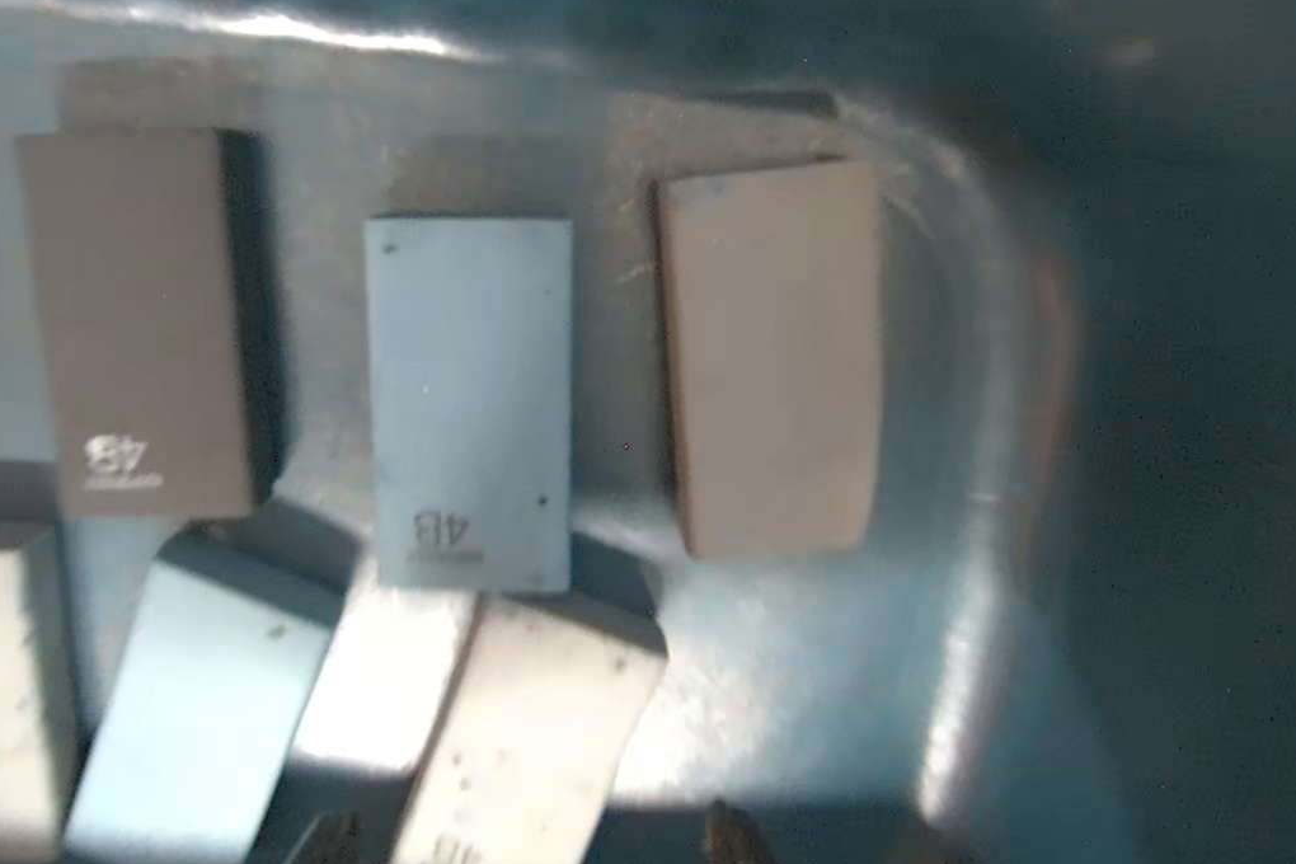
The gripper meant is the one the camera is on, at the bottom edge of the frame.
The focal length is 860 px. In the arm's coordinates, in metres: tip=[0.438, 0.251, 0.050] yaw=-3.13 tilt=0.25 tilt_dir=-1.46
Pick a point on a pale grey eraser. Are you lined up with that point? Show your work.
Pale grey eraser: pixel (520, 764)
Going straight down, the gripper lands at: (546, 749)
Error right in the image ≈ -0.004 m
Error up in the image ≈ -0.002 m
Image right, in the arm's axes = (cos(yaw), sin(yaw)) = (cos(-3.13), sin(-3.13)) = (-1.000, -0.012)
Image up, in the arm's axes = (-sin(yaw), cos(yaw)) = (0.012, -1.000)
Move = error right · image right + error up · image up = -0.004 · (-1.000, -0.012) + (-0.002) · (0.012, -1.000) = (0.004, 0.002) m
New position = tip + move = (0.438, 0.251) + (0.004, 0.002) = (0.442, 0.253) m
Distance to move = √(0.004² + 0.002²) = 0.004 m
Lined up (within 0.02 m)? 0.004 < 0.02, so yes
